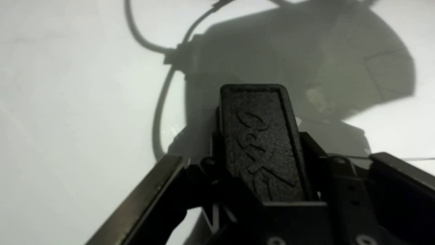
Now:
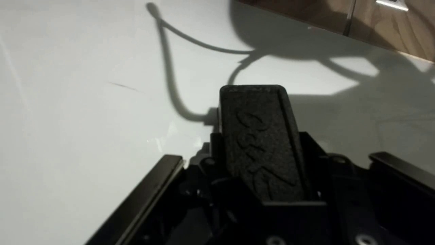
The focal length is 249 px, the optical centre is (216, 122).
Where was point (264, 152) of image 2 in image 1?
moved
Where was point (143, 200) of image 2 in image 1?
on the gripper
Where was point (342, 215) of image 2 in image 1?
on the gripper
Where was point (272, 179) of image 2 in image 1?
moved
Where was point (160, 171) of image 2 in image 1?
on the gripper
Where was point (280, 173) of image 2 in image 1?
moved
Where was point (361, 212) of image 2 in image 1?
on the gripper
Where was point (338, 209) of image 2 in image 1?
on the gripper
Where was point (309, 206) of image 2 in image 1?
on the gripper
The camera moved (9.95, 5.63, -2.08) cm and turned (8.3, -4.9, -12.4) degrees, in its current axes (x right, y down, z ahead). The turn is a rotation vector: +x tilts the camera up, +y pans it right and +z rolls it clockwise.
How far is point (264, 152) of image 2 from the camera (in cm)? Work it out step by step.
In image 1: it moved, so can't triangulate
Estimated depth ≈ 14.1 cm
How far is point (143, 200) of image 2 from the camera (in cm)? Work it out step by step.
In image 1: it moves with the camera, so can't triangulate
Estimated depth ≈ 9.3 cm
